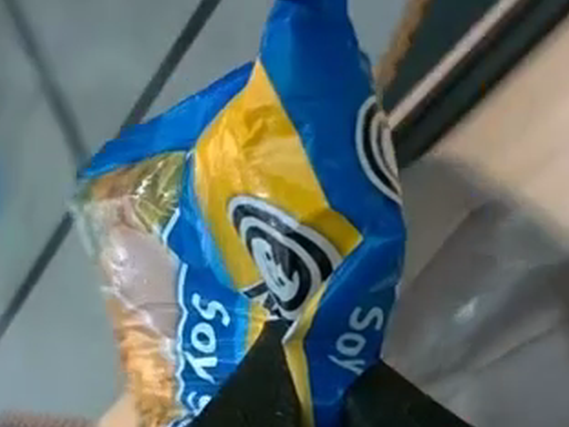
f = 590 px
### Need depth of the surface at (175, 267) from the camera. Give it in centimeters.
I'd estimate 11.9 centimeters.

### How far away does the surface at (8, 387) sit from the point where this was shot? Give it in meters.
I'd estimate 2.326 meters.

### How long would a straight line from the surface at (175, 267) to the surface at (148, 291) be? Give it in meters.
0.012 meters or so.

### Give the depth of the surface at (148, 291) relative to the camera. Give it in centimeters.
Depth: 12.6 centimeters.

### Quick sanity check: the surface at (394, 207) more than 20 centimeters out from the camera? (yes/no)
no

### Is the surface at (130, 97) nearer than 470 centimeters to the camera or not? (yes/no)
yes

